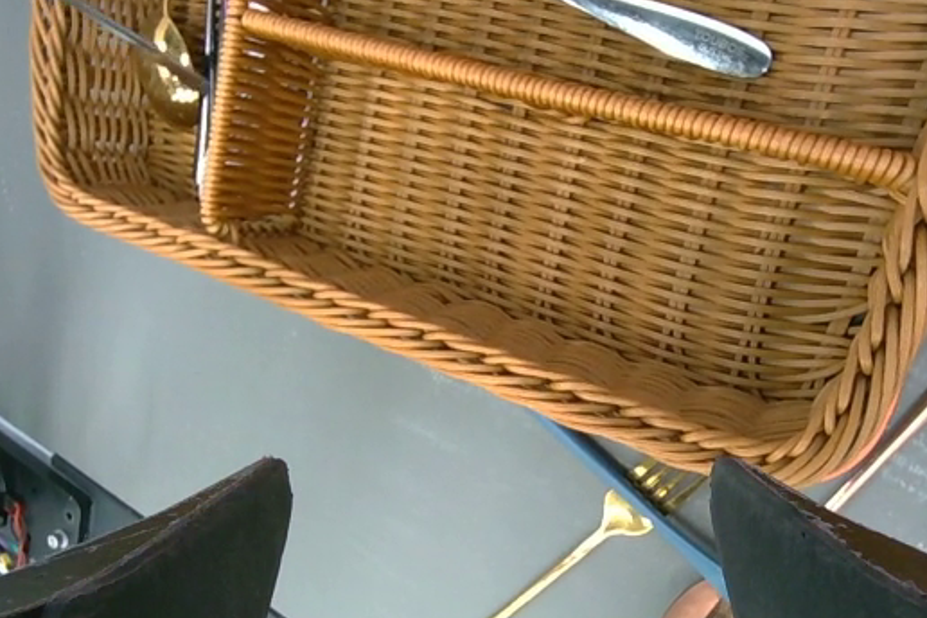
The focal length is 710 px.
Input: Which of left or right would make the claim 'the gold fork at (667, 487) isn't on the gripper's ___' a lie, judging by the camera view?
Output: right
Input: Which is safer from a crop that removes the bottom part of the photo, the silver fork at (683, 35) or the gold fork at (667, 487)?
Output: the silver fork
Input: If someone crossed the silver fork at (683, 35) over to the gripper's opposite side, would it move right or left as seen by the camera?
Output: left
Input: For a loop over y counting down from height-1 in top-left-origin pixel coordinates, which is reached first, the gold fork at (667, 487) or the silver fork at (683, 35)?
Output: the gold fork
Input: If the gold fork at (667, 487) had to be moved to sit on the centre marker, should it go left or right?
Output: left
